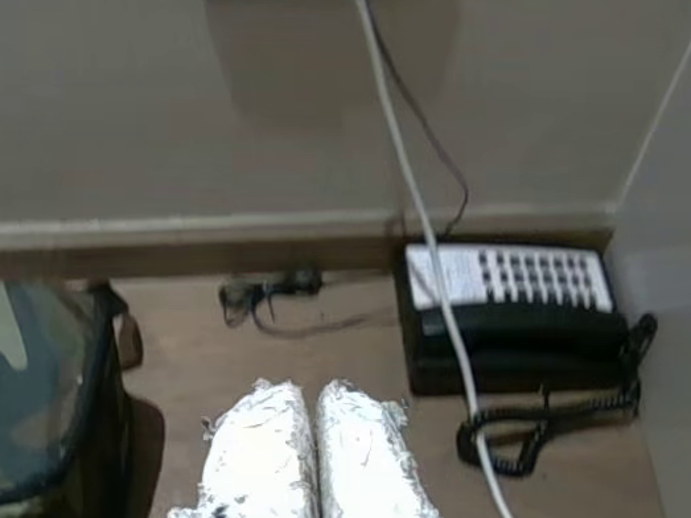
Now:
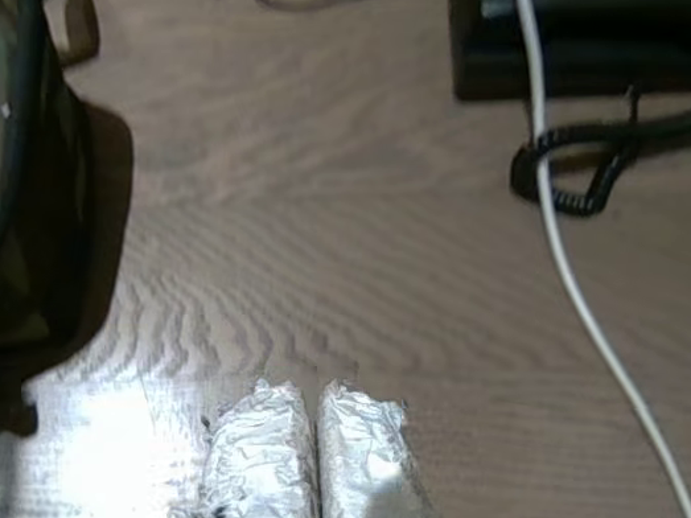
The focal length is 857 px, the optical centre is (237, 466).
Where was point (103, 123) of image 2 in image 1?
[142, 410]
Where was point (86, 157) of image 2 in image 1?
[129, 430]
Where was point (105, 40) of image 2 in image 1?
[147, 355]
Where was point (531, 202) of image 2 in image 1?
[475, 466]
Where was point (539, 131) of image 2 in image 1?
[474, 410]
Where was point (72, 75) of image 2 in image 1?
[122, 377]
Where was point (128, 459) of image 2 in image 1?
out of view
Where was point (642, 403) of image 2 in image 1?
out of view
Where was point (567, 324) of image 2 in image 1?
out of view
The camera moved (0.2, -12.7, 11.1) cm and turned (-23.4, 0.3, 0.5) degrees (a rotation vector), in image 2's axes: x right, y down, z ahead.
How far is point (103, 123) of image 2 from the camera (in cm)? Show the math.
Match in image 1: (142, 410)
Lens distortion: small
Corrected for the turn = (142, 410) rotated by (23.4, -0.3, -0.5) degrees = (123, 28)
Shift in y = 28 − 123 = -95 px
Pixels from centre = 28 − 466 = -438 px
Depth = (focal length × move down − pixels from centre × move ahead) ÷ shift = (857 × (-12.7) − (-438) × 11.1) ÷ (-95) = (-10883.9 − (-4861.8)) ÷ (-95) = -6022.1 ÷ (-95) = 63.4 cm
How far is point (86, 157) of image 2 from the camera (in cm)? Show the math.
Match in image 1: (129, 430)
Lens distortion: small
Corrected for the turn = (129, 430) rotated by (23.4, -0.3, -0.5) degrees = (110, 53)
Shift in y = 53 − 157 = -104 px
Pixels from centre = 53 − 466 = -413 px
Depth = (focal length × move down − pixels from centre × move ahead) ÷ shift = (857 × (-12.7) − (-413) × 11.1) ÷ (-104) = (-10883.9 − (-4584.3)) ÷ (-104) = -6299.6 ÷ (-104) = 60.6 cm
